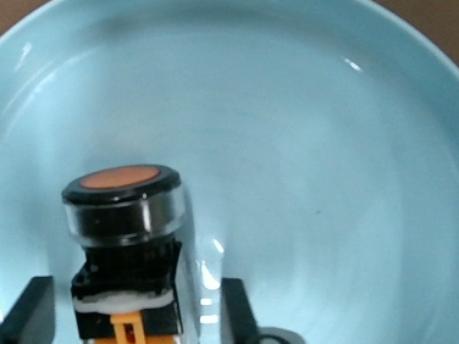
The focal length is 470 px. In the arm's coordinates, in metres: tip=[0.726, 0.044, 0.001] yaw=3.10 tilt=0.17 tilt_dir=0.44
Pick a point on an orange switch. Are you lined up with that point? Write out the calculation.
Orange switch: pixel (126, 298)
Going straight down, the gripper lands at: (135, 316)
Error right in the picture ≈ 0.006 m
Error up in the picture ≈ 0.026 m
Picture right, in the arm's axes = (cos(yaw), sin(yaw)) = (cos(3.10), sin(3.10)) = (-0.999, 0.042)
Picture up, in the arm's axes = (-sin(yaw), cos(yaw)) = (-0.042, -0.999)
Move = error right × picture right + error up × picture up = 0.006 × (-0.999, 0.042) + 0.026 × (-0.042, -0.999) = (-0.007, -0.026) m
Target = tip + move = (0.726, 0.044) + (-0.007, -0.026) = (0.719, 0.018) m
Distance to move = √((-0.007)² + (-0.026)²) = 0.027 m
Lined up (within 0.02 m)? 0.027 ≥ 0.02, so no
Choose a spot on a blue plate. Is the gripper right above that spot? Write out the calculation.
Blue plate: pixel (357, 145)
Going straight down, the gripper lands at: (135, 316)
Error right in the picture ≈ 0.070 m
Error up in the picture ≈ 0.062 m
Picture right, in the arm's axes = (cos(yaw), sin(yaw)) = (cos(3.10), sin(3.10)) = (-0.999, 0.042)
Picture up, in the arm's axes = (-sin(yaw), cos(yaw)) = (-0.042, -0.999)
Move = error right × picture right + error up × picture up = 0.070 × (-0.999, 0.042) + 0.062 × (-0.042, -0.999) = (-0.073, -0.059) m
Target = tip + move = (0.726, 0.044) + (-0.073, -0.059) = (0.653, -0.015) m
Distance to move = √((-0.073)² + (-0.059)²) = 0.094 m
Lined up (within 0.02 m)? 0.094 ≥ 0.02, so no
